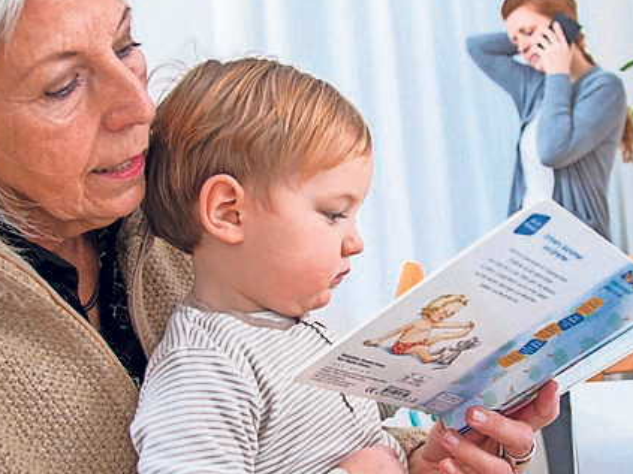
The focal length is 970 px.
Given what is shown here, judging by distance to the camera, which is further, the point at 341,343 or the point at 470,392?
the point at 470,392

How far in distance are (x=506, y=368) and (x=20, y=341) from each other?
1.35ft

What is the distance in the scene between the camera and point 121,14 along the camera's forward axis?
882 millimetres

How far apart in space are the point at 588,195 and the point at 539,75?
41 cm

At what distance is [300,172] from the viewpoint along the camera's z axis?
2.86 ft

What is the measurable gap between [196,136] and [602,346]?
1.34ft

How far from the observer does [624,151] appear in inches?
119

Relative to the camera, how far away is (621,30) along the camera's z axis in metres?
3.56

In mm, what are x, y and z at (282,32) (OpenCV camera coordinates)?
(-88, -533, 2527)

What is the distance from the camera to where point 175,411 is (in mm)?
777

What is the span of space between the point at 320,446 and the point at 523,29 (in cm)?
222

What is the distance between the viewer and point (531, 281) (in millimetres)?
723

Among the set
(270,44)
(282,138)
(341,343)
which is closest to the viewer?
(341,343)

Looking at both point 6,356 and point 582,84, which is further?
point 582,84

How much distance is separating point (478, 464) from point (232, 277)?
0.29 m

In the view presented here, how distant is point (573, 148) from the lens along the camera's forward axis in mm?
2676

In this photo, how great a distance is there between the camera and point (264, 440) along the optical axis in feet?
2.75

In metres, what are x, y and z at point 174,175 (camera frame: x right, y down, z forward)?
(-0.13, -0.06, 0.91)

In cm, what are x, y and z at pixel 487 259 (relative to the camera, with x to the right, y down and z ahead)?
(12, 2, 69)

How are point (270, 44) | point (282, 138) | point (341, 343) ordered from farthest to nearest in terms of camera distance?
point (270, 44) → point (282, 138) → point (341, 343)

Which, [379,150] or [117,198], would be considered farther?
[379,150]

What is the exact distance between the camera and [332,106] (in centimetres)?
90

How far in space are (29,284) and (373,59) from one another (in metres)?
2.06
